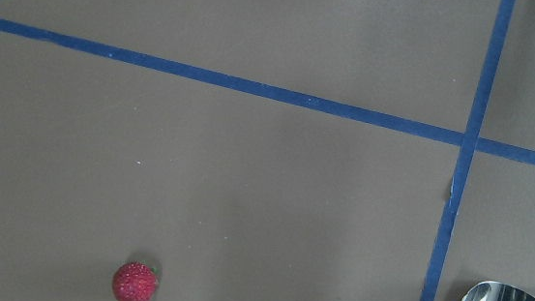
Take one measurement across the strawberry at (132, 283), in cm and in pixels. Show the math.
Actual size ≈ 3.0 cm
Edge pixels: (116, 273), (151, 296)
Apparent size = √((151 - 116)² + (296 - 273)²) = 42 px
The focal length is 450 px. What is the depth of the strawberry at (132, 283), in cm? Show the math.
Distance from the camera = focal length × actual size / apparent size = 450 × 3.0 / 42 = 32.1 cm
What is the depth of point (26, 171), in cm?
36.1
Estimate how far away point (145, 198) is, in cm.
35.1
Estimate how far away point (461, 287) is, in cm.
32.8
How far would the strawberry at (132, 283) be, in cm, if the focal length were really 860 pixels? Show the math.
Distance from the camera = focal length × actual size / apparent size = 860 × 3.0 / 42 = 61.4 cm
